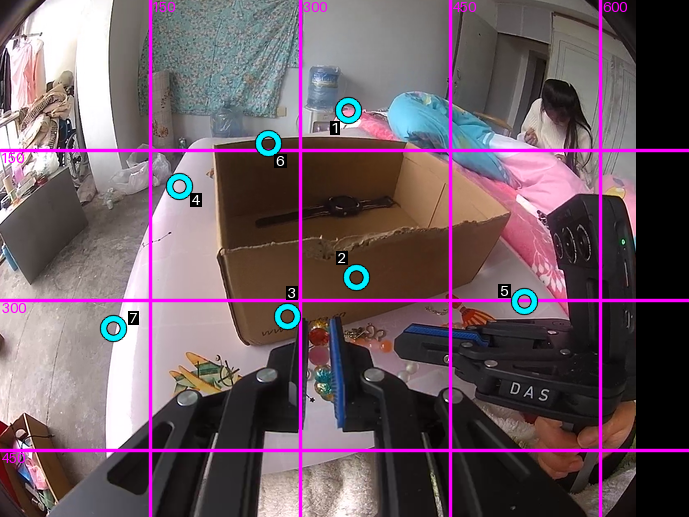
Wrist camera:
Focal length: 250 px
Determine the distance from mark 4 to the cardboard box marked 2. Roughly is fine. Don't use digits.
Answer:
Four hundred three millimetres.
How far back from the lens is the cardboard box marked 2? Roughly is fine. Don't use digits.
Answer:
One hundred eighty-eight millimetres.
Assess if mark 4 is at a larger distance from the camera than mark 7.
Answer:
No.
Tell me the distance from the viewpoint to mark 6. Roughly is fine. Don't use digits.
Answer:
Three hundred nine millimetres.
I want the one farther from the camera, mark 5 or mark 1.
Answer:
Mark 1.
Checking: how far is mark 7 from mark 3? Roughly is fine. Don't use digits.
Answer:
Eight hundred fifty-one millimetres.
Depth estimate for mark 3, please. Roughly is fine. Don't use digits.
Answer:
One hundred ninety-three millimetres.
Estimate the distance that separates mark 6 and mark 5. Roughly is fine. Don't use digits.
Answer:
Four hundred twenty-one millimetres.
